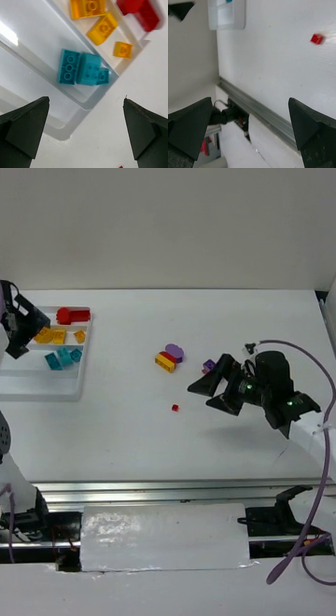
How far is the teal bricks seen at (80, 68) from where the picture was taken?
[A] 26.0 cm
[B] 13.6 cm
[A] 26.0 cm

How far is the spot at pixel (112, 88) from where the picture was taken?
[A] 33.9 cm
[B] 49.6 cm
[A] 33.9 cm

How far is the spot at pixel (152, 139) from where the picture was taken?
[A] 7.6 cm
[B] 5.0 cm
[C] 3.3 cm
[A] 7.6 cm

